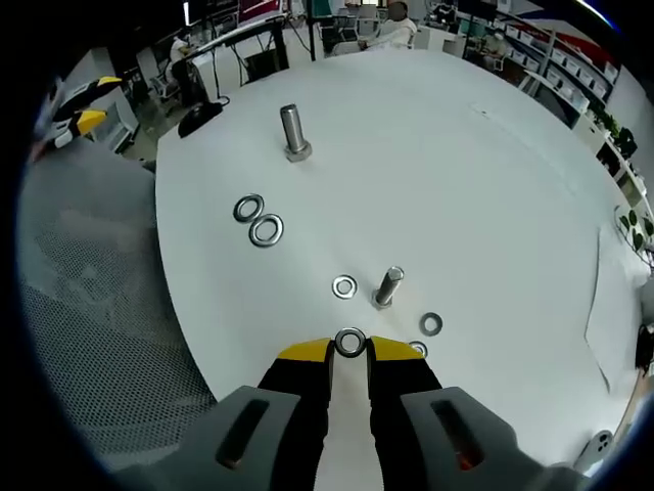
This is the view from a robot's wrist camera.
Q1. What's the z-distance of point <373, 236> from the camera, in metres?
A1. Approximately 0.19 m.

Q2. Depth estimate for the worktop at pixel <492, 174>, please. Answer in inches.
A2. Somewhere near 9 in.

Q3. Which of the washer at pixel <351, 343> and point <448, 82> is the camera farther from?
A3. I'd go with point <448, 82>.

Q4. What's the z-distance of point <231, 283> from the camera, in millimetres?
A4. It's about 174 mm away.

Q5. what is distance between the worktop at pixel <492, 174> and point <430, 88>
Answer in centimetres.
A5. It comes to 28 cm.

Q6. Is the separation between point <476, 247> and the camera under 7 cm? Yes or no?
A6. No.

